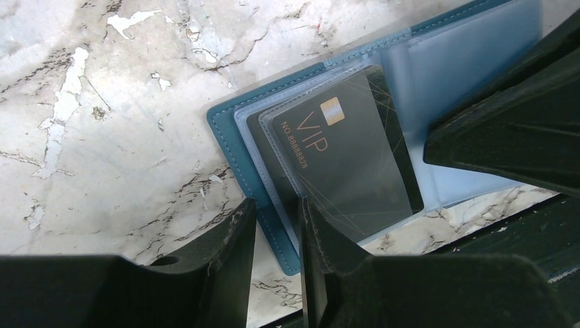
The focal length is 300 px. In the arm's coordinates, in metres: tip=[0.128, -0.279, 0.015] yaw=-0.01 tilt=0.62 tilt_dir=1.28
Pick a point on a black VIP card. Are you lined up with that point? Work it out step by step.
Black VIP card: pixel (339, 133)
Where the gripper would land if it went straight down: (278, 204)
Offset right in the picture ~ 0.029 m
Offset up in the picture ~ 0.036 m
Picture right, in the arm's axes = (cos(yaw), sin(yaw)) = (cos(-0.01), sin(-0.01)) = (1.000, -0.010)
Picture up, in the arm's axes = (-sin(yaw), cos(yaw)) = (0.010, 1.000)
Move = offset right * picture right + offset up * picture up = 0.029 * (1.000, -0.010) + 0.036 * (0.010, 1.000) = (0.029, 0.036) m
New position = tip + move = (0.128, -0.279) + (0.029, 0.036) = (0.157, -0.243) m
Distance to move = sqrt(0.029**2 + 0.036**2) = 0.046 m
Lined up (within 0.02 m)? 0.046 >= 0.02, so no
